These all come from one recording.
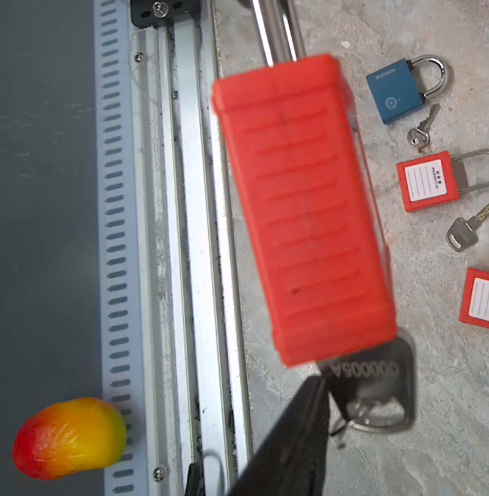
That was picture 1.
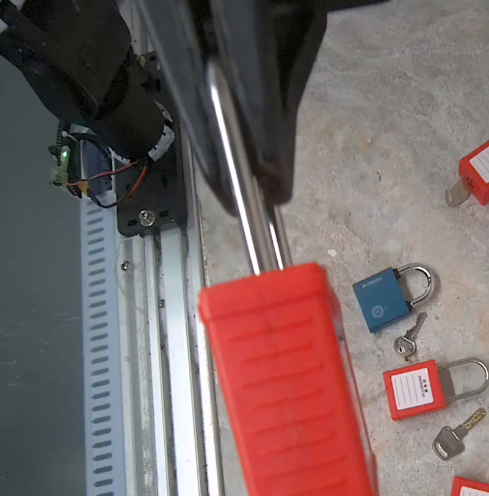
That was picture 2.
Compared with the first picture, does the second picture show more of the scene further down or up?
up

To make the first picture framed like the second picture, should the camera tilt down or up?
up

